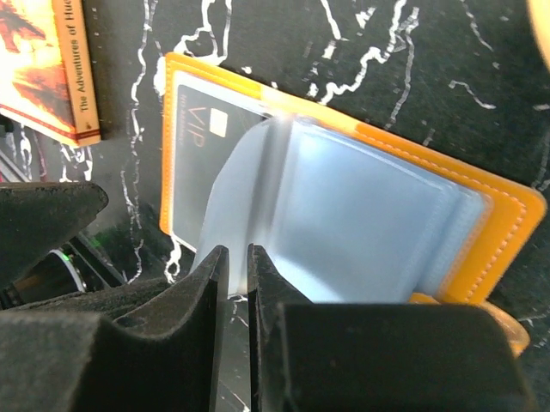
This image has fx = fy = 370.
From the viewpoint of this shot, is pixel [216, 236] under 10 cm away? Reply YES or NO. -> NO
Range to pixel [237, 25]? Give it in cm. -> 14.8 cm
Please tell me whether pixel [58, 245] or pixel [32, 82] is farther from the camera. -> Pixel [32, 82]
